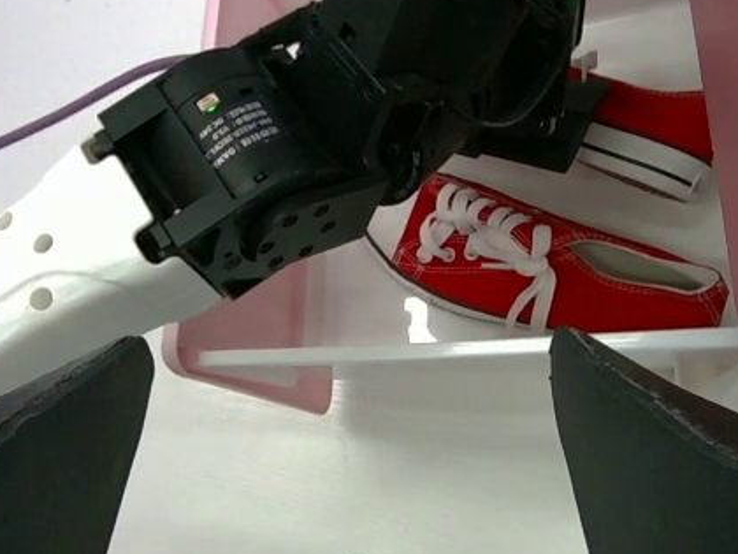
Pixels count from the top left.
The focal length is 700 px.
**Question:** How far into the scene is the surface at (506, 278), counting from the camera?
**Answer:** Maybe 43.7cm.

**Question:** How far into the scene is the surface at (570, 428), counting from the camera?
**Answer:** Maybe 13.5cm.

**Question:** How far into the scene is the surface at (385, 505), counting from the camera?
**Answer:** Maybe 53.0cm.

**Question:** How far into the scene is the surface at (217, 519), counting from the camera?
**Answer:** Maybe 55.5cm.

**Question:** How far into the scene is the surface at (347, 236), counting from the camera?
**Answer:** Maybe 28.1cm.

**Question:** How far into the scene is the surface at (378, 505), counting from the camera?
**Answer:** Maybe 53.1cm.

